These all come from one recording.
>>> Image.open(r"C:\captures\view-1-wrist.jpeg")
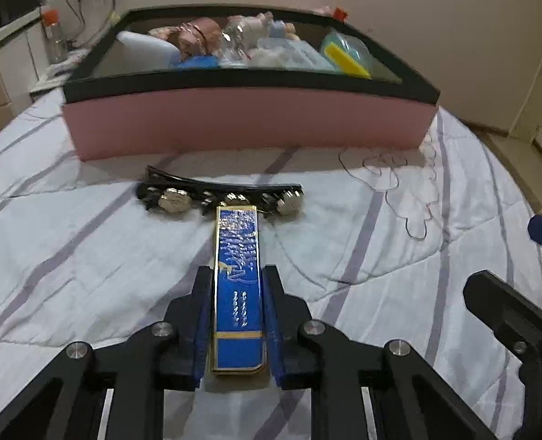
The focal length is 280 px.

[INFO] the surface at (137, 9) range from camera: 24.6 cm
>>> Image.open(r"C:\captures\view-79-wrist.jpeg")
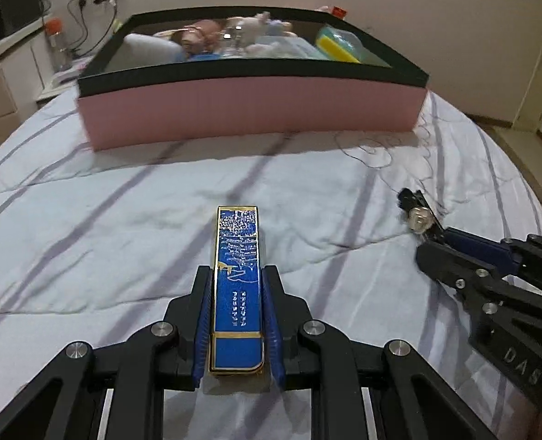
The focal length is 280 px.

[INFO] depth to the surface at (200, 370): 7.3 cm
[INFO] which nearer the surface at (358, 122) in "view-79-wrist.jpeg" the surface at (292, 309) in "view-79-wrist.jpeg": the surface at (292, 309) in "view-79-wrist.jpeg"
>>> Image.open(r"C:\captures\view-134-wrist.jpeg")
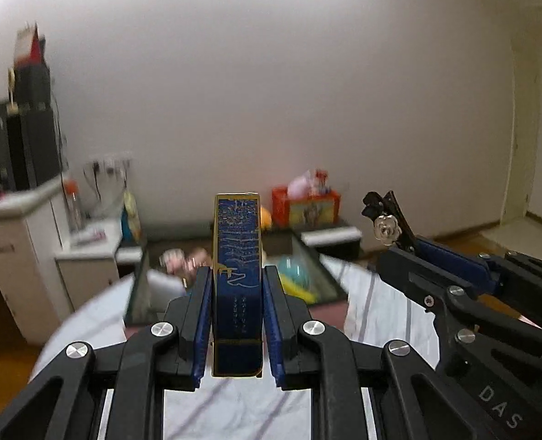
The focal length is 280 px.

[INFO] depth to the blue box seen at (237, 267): 11.3 cm
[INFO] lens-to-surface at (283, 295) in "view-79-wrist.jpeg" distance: 10.1 cm
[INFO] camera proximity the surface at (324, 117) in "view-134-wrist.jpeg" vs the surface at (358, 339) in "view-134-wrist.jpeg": the surface at (358, 339) in "view-134-wrist.jpeg"
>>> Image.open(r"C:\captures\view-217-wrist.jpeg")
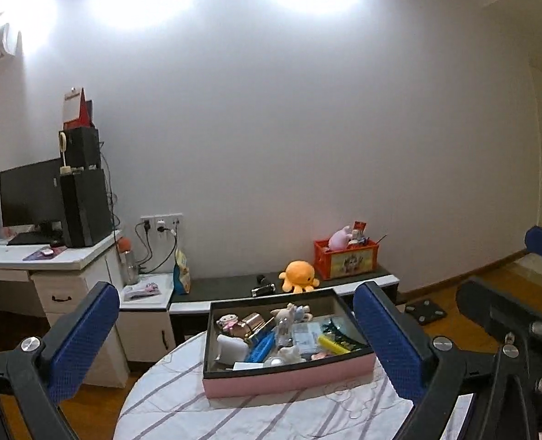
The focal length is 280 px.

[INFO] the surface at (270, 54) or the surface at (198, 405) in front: the surface at (198, 405)
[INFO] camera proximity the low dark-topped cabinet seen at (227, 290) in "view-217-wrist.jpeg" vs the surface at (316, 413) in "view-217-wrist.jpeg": the surface at (316, 413) in "view-217-wrist.jpeg"
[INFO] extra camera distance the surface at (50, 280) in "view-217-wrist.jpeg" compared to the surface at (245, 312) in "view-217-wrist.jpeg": 32.0 cm
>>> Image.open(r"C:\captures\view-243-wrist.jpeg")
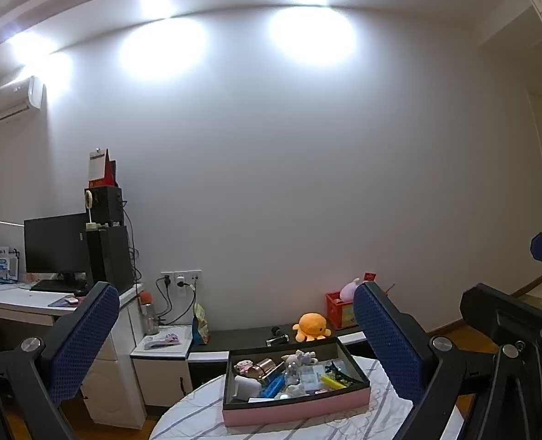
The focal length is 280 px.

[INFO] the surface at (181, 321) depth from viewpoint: 156.1 cm
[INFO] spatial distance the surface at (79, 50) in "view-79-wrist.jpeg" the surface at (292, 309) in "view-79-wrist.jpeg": 145.0 cm
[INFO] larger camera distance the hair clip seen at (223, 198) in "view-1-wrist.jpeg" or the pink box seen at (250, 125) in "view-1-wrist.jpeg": the pink box
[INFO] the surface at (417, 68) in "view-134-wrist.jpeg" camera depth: 156.2 cm
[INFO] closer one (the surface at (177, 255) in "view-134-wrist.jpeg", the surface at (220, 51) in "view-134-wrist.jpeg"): the surface at (177, 255) in "view-134-wrist.jpeg"
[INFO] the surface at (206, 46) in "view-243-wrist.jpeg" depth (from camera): 157.6 cm
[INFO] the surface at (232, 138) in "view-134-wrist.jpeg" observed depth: 139.4 cm
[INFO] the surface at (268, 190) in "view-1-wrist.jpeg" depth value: 15.4 cm
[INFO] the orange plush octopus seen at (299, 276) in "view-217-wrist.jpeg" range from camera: 133.9 cm
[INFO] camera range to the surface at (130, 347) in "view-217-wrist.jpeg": 120.0 cm
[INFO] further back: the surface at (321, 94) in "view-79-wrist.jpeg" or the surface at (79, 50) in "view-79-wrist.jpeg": the surface at (79, 50) in "view-79-wrist.jpeg"
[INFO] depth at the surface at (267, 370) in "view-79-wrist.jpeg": 10.2 cm
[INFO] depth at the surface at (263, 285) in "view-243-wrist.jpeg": 163.0 cm
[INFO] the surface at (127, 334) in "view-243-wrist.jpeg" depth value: 121.3 cm
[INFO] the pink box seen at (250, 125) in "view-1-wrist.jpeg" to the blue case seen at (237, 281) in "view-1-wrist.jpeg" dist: 10.4 cm
